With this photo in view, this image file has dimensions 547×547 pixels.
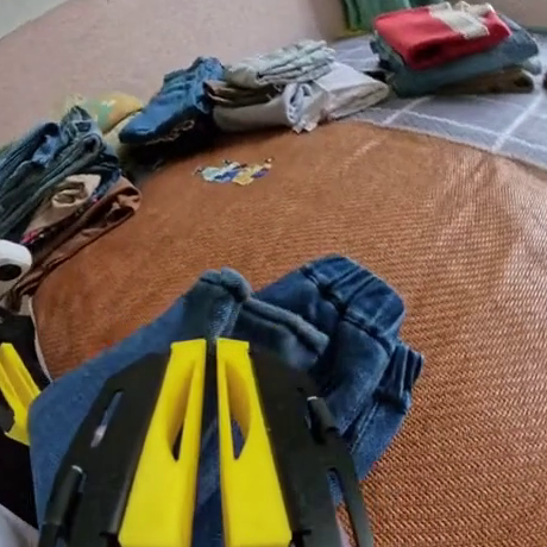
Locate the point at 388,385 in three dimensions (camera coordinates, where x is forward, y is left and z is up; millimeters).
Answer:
(239, -90, -81)

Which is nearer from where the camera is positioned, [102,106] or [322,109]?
[322,109]

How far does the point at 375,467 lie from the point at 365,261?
8.74 inches

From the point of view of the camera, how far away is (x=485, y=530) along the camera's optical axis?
158mm

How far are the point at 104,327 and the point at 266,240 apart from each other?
0.248m

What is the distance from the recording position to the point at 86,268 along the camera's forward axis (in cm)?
54.3

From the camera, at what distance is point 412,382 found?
0.243 meters

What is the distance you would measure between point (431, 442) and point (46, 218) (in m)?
0.721

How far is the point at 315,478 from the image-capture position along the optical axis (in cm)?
6.6

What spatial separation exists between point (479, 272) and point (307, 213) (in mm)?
234

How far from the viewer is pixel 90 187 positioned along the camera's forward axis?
59.5cm

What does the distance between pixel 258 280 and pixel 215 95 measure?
57.1 centimetres

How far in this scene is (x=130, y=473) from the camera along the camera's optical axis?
61 millimetres

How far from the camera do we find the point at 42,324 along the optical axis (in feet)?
1.605

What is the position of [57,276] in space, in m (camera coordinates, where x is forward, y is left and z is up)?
(0.571, 0.417, 0.011)

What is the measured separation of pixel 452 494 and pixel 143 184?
0.791m

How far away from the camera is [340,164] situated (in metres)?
0.541

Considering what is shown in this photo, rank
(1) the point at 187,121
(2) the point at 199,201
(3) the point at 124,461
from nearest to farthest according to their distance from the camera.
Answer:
(3) the point at 124,461
(2) the point at 199,201
(1) the point at 187,121

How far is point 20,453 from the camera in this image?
0.386 m

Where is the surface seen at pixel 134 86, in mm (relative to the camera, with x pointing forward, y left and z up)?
(1212, 524, 789)

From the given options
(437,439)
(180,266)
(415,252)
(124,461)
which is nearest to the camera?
(124,461)

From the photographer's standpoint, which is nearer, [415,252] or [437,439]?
[437,439]

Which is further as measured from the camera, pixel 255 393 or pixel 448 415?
pixel 448 415
